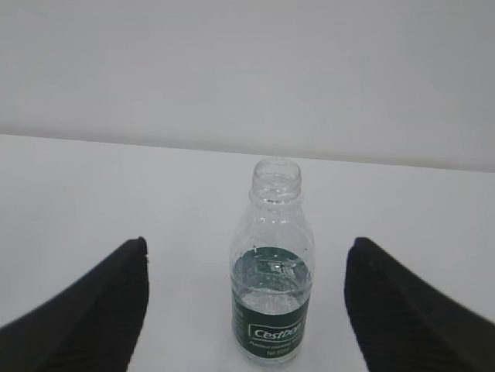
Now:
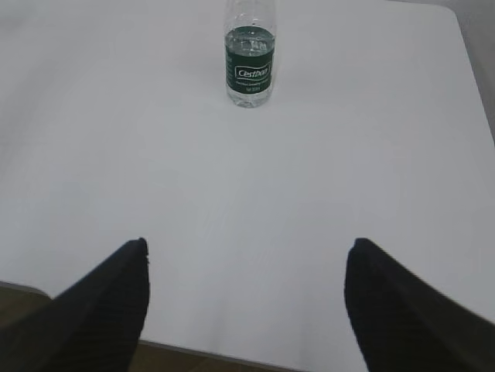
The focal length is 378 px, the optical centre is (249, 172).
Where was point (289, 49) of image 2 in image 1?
[319, 250]
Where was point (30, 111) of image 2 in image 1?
out of view
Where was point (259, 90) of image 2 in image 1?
[288, 351]
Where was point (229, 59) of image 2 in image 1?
[239, 312]
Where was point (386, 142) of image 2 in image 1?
out of view
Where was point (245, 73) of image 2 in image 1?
[266, 334]
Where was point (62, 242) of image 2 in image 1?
out of view
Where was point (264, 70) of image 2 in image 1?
[297, 327]
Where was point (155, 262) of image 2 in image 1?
out of view
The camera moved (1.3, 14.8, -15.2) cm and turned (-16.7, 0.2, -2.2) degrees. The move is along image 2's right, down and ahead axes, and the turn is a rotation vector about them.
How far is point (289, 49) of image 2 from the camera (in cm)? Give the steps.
In image 1: (319, 250)
Lens distortion: small
Corrected for the turn = (319, 250) rotated by (16.7, -0.2, 2.2) degrees = (316, 141)
Parallax in y = 141 - 49 = 92 px
Pixels from centre = 141 - 172 = -31 px
Depth = (focal length × move down - pixels from centre × move ahead) / parallax = (378 × 14.8 - (-31) × (-15.2)) / 92 = (5594.4 - 471.2) / 92 = 5123.2 / 92 = 55.7 cm
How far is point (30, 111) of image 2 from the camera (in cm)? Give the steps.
In image 1: out of view, so can't triangulate
Estimated depth ≈ 47.5 cm
